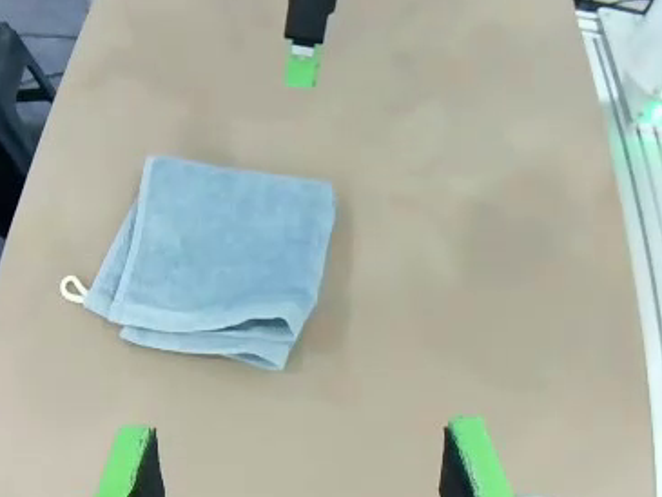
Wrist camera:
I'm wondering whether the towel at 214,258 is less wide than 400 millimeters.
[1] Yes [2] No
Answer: 1
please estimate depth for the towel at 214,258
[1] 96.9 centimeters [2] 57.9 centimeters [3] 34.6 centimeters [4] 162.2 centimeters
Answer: 2
